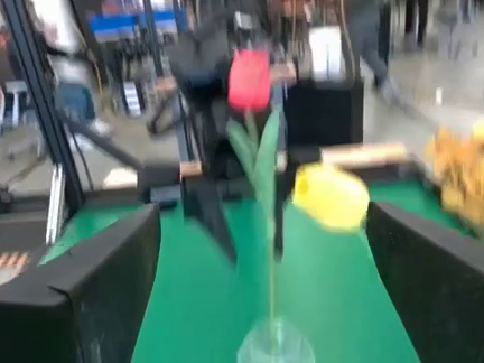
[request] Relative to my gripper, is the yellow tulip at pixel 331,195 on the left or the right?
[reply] Right.
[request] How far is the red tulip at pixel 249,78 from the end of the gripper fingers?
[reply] 8.8 inches.
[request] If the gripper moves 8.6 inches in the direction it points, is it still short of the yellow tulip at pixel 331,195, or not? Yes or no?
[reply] No.
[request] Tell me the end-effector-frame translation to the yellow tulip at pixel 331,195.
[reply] Right 2.0 inches; down 1.5 inches; forward 3.8 inches.
